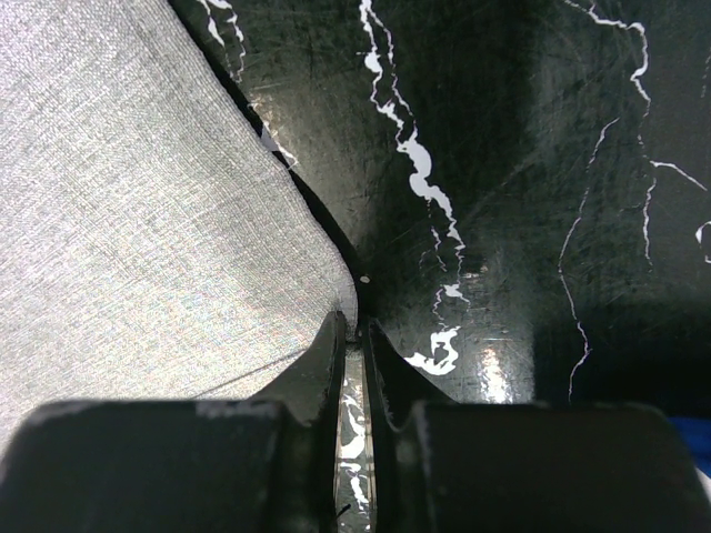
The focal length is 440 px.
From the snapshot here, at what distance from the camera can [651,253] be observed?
12.5 centimetres

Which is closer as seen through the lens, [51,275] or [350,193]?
[350,193]

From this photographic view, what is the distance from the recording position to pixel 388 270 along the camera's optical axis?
0.454 feet

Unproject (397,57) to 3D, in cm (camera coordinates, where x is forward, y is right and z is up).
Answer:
(10.6, 0.9, 5.3)

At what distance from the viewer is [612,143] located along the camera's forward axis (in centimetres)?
11.0

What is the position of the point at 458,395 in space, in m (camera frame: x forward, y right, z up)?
(0.163, 0.037, -0.047)

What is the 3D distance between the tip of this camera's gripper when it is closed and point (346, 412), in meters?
0.046

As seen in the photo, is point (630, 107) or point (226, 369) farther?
point (226, 369)

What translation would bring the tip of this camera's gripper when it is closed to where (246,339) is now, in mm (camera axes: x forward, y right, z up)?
(11, -40, -6)

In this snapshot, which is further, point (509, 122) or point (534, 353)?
point (534, 353)

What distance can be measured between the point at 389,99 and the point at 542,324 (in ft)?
0.284

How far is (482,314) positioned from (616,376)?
5.4 cm

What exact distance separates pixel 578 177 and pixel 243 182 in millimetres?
93

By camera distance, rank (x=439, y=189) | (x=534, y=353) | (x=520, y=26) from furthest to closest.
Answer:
(x=534, y=353)
(x=439, y=189)
(x=520, y=26)

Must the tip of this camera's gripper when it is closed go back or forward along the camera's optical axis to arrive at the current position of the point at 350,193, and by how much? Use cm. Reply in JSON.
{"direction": "back", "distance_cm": 2.3}

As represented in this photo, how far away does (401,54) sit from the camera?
10.6cm

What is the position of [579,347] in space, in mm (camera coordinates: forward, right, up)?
(145, 74, -25)

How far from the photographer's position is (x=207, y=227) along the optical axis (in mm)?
137

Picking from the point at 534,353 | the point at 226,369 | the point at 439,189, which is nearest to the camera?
the point at 439,189

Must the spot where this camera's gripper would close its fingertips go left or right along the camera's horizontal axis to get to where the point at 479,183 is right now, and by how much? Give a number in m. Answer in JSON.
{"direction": "right", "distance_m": 0.035}

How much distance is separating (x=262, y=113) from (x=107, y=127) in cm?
4.7

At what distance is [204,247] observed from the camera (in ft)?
0.463

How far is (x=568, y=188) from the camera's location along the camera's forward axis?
0.118 m

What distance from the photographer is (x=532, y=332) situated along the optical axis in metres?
0.144

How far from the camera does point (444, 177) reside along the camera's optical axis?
120 millimetres

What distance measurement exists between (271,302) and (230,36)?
82 millimetres

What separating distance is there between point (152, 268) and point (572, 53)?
0.139m
